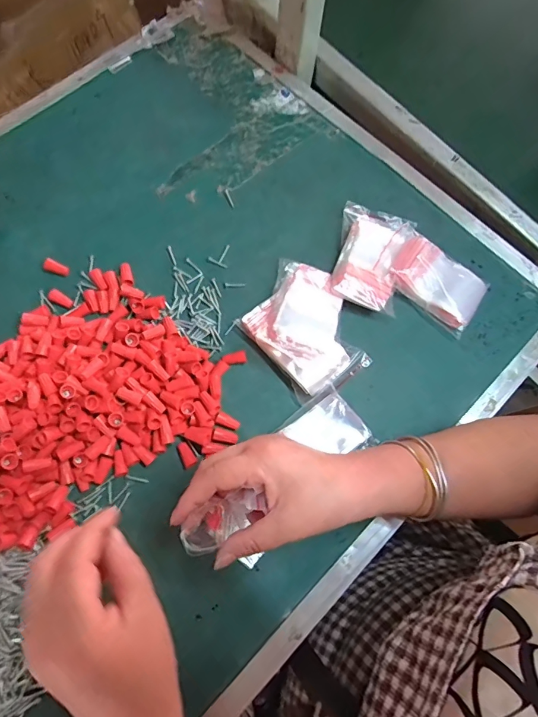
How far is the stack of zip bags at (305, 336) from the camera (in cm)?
40.0
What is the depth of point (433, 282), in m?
0.412
